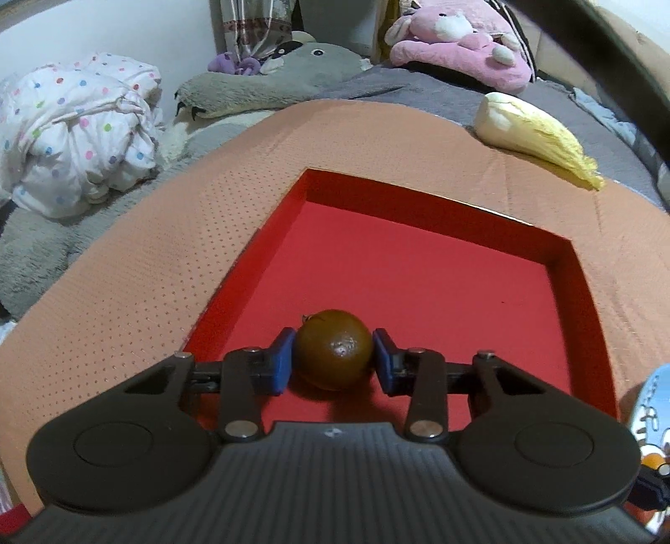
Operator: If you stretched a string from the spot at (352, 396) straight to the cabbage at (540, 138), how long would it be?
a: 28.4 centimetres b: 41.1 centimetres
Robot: b
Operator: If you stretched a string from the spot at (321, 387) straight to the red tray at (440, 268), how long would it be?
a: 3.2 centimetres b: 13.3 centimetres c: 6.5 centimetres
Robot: b
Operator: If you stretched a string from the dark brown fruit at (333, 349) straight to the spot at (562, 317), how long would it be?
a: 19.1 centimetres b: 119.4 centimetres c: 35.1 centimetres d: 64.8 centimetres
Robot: a
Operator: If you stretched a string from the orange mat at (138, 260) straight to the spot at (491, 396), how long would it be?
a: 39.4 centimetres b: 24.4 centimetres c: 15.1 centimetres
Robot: b
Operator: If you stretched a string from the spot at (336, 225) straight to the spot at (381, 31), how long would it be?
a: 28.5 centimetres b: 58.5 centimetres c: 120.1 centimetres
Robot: c
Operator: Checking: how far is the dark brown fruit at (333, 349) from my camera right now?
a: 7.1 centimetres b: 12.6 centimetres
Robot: b
